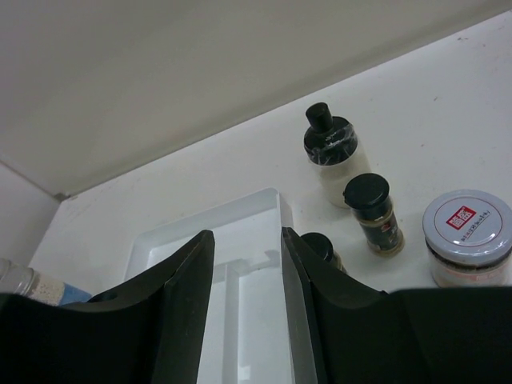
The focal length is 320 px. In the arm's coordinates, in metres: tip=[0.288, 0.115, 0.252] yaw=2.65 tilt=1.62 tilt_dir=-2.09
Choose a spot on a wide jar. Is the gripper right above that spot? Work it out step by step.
Wide jar: pixel (466, 222)
Going straight down, the gripper lands at: (369, 360)
Offset right in the picture ≈ 0.113 m
Offset up in the picture ≈ 0.058 m
Picture right, in the arm's axes = (cos(yaw), sin(yaw)) = (cos(2.65), sin(2.65)) = (-0.882, 0.472)
Picture up, in the arm's axes = (-sin(yaw), cos(yaw)) = (-0.472, -0.882)
Move = offset right × picture right + offset up × picture up = 0.113 × (-0.882, 0.472) + 0.058 × (-0.472, -0.882) = (-0.127, 0.002) m
Goal = tip + move = (0.288, 0.115) + (-0.127, 0.002) = (0.161, 0.117) m
Length of the move = √((-0.127)² + 0.002²) = 0.127 m
Lined up (within 0.02 m)? 0.127 ≥ 0.02, so no
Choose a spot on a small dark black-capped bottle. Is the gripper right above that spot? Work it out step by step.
Small dark black-capped bottle: pixel (366, 192)
Going straight down, the gripper lands at: (369, 360)
Offset right in the picture ≈ 0.052 m
Offset up in the picture ≈ 0.109 m
Picture right, in the arm's axes = (cos(yaw), sin(yaw)) = (cos(2.65), sin(2.65)) = (-0.882, 0.472)
Picture up, in the arm's axes = (-sin(yaw), cos(yaw)) = (-0.472, -0.882)
Move = offset right × picture right + offset up × picture up = 0.052 × (-0.882, 0.472) + 0.109 × (-0.472, -0.882) = (-0.097, -0.072) m
Goal = tip + move = (0.288, 0.115) + (-0.097, -0.072) = (0.191, 0.043) m
Length of the move = √((-0.097)² + (-0.072)²) = 0.121 m
Lined up (within 0.02 m)? 0.121 ≥ 0.02, so no
